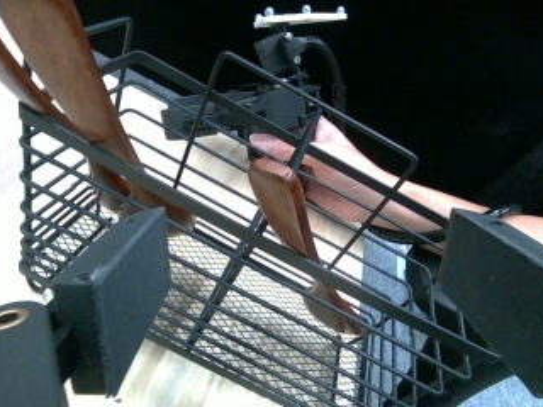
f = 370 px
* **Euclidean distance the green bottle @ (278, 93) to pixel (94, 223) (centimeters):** Green bottle not found
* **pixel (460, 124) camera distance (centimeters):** 112.8
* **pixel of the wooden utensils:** (75, 77)
